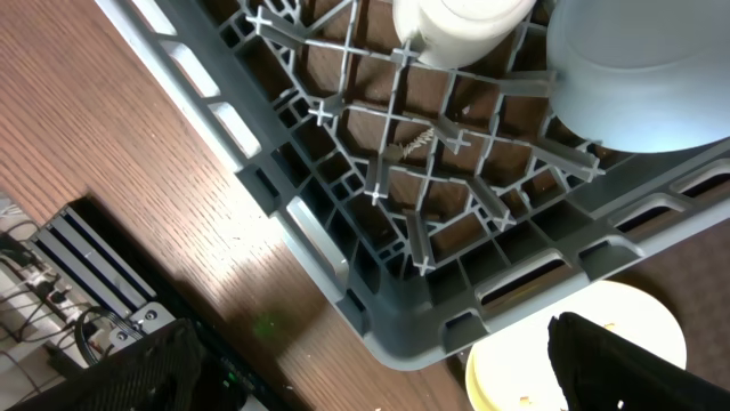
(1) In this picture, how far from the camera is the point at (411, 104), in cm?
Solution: 27.8 cm.
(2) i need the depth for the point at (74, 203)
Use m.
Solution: 0.309 m.
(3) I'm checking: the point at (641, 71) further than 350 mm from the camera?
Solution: No.
